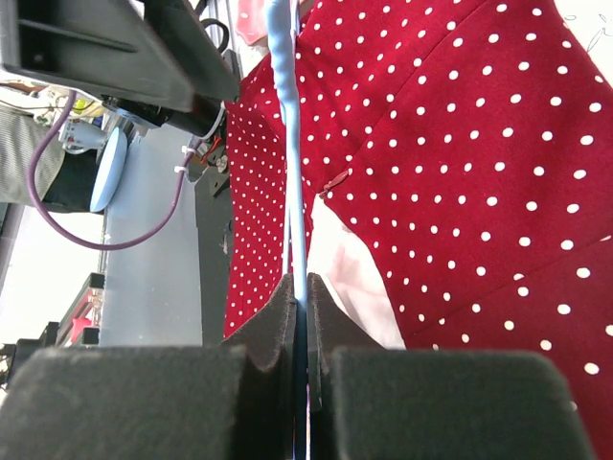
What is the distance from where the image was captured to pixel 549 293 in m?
0.115

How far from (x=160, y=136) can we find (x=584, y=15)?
61.2cm

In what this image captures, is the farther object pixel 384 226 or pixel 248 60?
pixel 248 60

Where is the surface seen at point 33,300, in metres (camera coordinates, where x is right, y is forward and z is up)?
(-1.341, 1.821, -0.324)

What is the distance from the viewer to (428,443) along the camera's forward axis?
2.9 centimetres

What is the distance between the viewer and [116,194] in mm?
815

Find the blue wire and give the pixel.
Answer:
(289, 164)

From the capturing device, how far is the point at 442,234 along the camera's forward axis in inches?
5.84

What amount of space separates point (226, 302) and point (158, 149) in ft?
1.313

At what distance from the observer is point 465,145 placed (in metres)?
0.143

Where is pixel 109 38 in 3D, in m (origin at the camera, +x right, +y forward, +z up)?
(-0.096, 0.182, 0.096)

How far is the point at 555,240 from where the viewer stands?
0.383 ft

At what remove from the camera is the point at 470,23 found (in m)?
0.143

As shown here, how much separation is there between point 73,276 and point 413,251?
2.194 meters

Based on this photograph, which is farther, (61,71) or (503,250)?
(61,71)

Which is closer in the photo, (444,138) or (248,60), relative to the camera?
(444,138)

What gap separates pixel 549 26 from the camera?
0.423 feet

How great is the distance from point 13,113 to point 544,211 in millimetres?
1480
